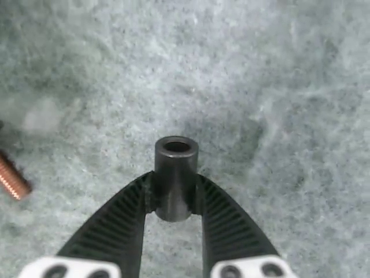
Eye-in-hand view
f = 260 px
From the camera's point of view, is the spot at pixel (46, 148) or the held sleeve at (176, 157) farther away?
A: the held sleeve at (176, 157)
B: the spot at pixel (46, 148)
B

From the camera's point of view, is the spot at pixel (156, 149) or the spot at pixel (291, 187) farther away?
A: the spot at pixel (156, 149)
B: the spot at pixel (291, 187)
B

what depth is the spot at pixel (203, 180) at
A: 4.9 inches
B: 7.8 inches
A

